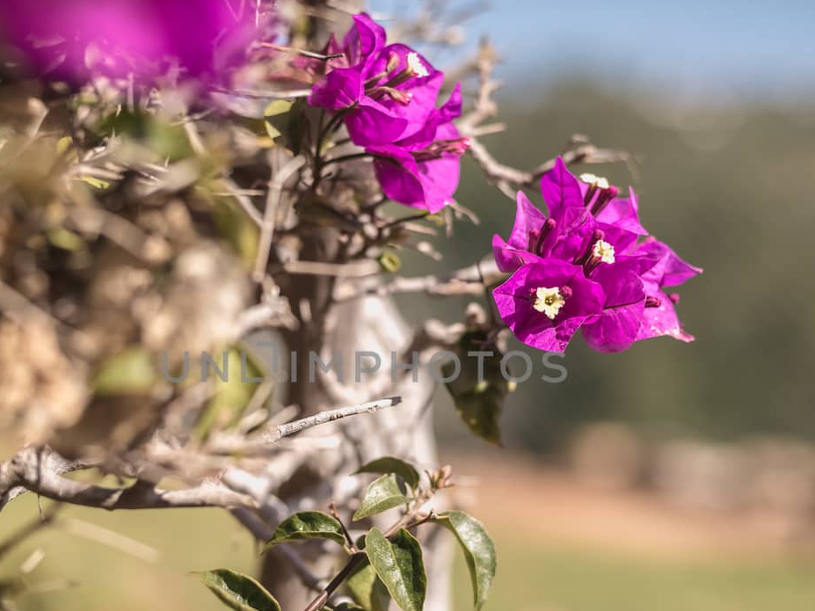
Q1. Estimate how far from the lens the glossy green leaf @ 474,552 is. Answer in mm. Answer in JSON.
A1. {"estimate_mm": 367}

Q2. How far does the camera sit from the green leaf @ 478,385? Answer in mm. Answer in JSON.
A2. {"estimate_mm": 418}

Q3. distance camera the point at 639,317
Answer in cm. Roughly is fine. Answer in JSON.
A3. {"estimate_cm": 36}

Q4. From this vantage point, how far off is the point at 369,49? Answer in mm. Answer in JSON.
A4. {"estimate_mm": 371}

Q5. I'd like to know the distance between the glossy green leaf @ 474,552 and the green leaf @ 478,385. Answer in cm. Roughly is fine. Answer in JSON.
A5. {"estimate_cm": 7}

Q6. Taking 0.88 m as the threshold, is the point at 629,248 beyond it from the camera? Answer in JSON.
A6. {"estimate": false}

